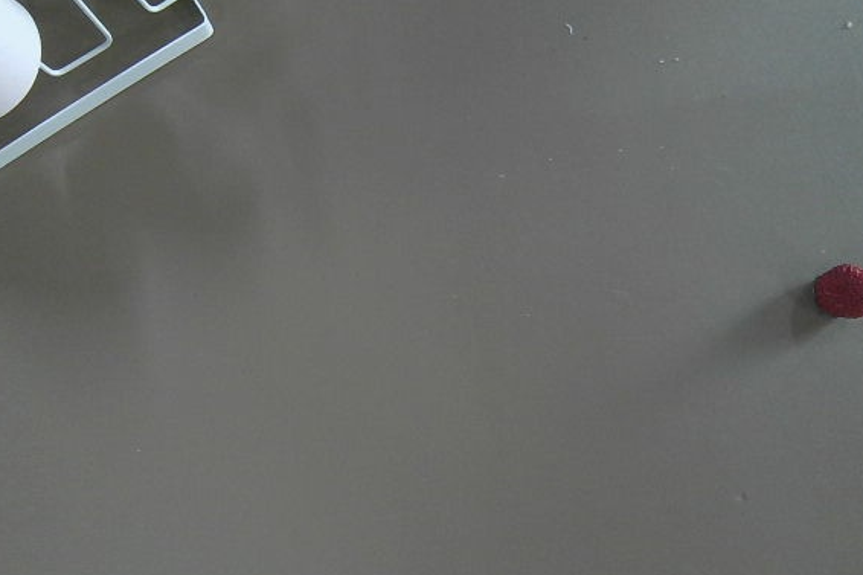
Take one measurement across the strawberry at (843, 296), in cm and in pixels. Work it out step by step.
True span ≈ 3.1 cm
Endpoints: (843, 264), (843, 318)
Apparent span = 318 − 264 = 54 px
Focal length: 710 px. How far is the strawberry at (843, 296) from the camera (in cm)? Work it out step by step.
Depth = focal length × true span / apparent span = 710 × 3.1 / 54 = 40.8 cm
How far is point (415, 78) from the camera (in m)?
0.44
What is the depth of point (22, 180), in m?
0.44
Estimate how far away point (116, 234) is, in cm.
43.6
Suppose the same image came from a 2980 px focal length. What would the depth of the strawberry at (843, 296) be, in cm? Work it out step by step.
Depth = focal length × true span / apparent span = 2980 × 3.1 / 54 = 171.1 cm
